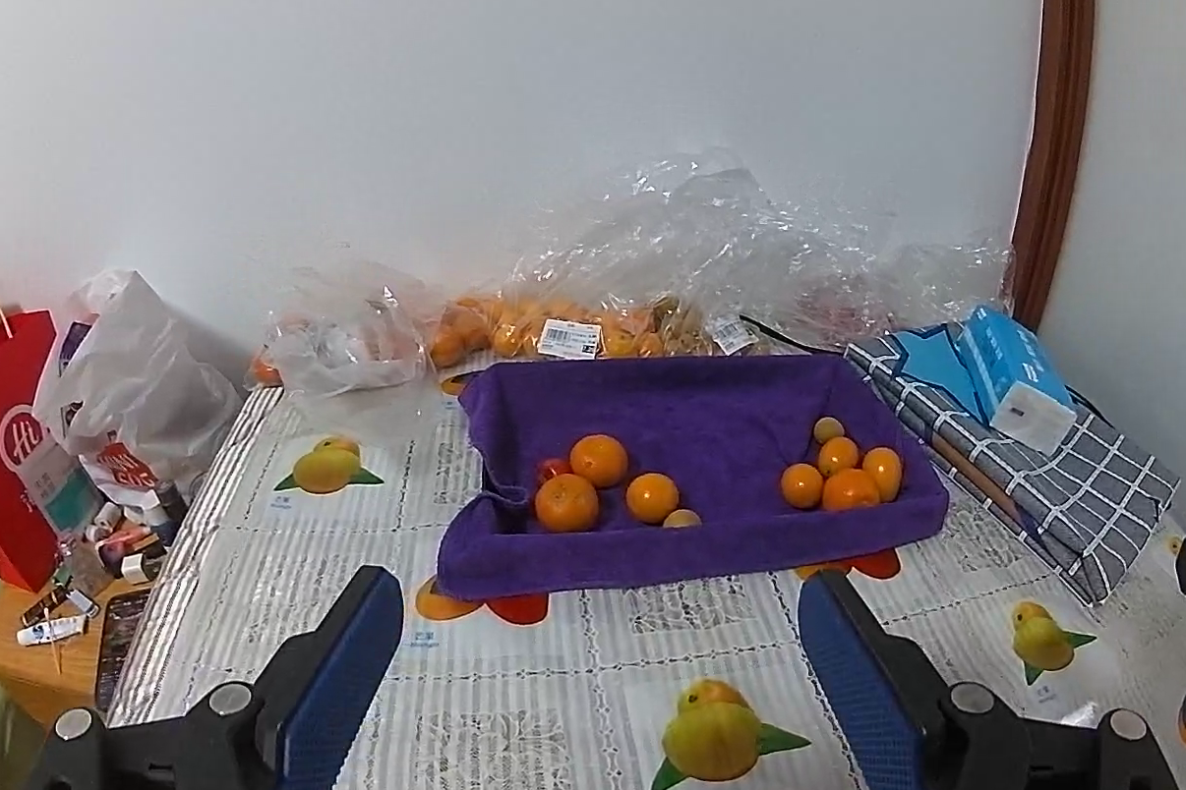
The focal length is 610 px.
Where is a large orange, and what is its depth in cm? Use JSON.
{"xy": [563, 502], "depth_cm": 38.2}
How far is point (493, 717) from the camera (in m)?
0.287
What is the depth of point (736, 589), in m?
0.366
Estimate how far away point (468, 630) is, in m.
0.333
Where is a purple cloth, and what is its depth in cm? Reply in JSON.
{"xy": [722, 426], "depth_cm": 49.9}
